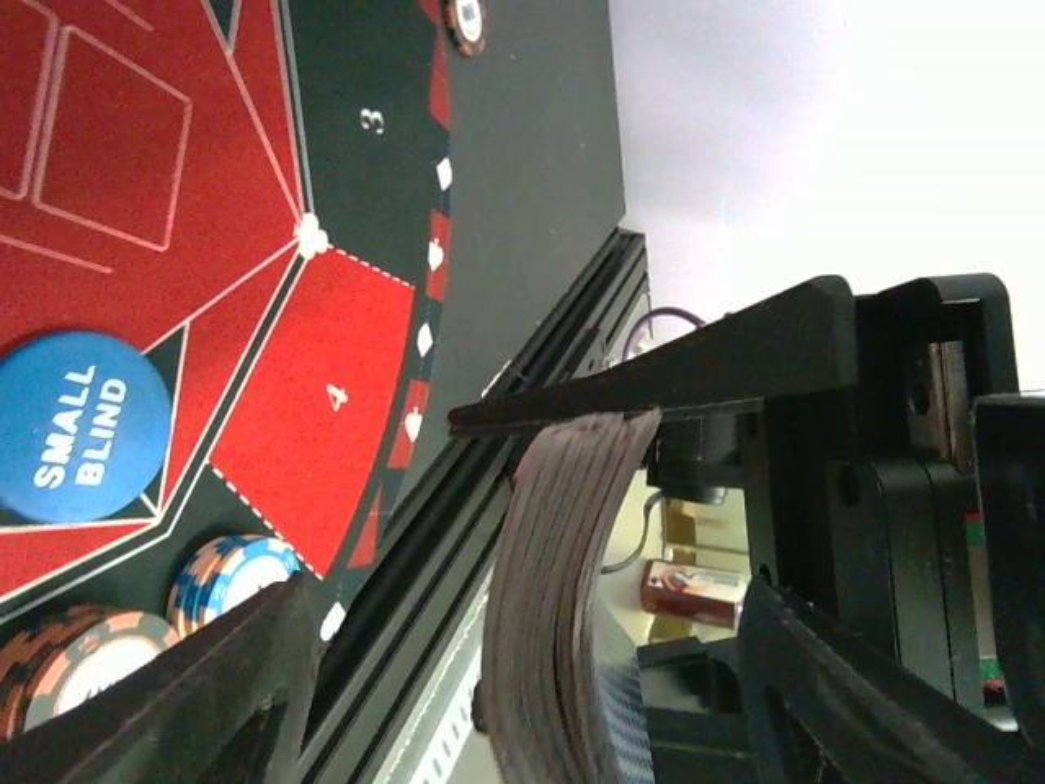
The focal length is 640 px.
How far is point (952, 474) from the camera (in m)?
0.108
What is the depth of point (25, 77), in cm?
14.7
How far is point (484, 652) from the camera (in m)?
0.079
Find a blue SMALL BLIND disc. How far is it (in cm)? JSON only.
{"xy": [80, 428], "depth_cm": 15.9}
